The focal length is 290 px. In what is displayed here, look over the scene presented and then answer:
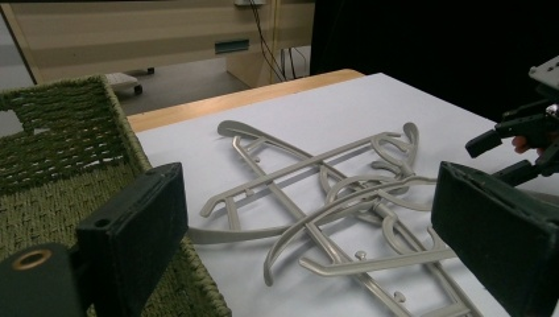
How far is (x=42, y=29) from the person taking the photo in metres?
1.098

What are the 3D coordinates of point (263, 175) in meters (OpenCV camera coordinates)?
(-0.021, 0.021, 0.363)

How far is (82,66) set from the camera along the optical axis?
4.058 feet

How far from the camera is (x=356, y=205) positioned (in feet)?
1.083

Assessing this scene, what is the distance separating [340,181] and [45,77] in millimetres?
1379

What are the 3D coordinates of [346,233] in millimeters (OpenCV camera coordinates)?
(73, 82, 316)

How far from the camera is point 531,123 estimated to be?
33.5 cm

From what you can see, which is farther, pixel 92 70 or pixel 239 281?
pixel 92 70

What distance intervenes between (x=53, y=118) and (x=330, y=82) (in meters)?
0.547

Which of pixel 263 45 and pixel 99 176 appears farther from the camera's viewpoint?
pixel 263 45

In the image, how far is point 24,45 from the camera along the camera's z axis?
42.79 inches

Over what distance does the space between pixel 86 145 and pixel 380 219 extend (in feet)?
1.169

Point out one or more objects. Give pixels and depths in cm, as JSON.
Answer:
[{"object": "basket", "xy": [58, 139], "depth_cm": 31.9}]

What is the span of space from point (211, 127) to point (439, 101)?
494mm

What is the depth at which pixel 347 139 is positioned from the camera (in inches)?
18.62

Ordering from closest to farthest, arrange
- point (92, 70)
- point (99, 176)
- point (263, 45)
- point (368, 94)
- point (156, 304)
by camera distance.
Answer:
1. point (156, 304)
2. point (99, 176)
3. point (368, 94)
4. point (92, 70)
5. point (263, 45)

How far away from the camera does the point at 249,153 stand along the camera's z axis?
1.372 ft

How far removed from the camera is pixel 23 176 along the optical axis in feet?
1.023
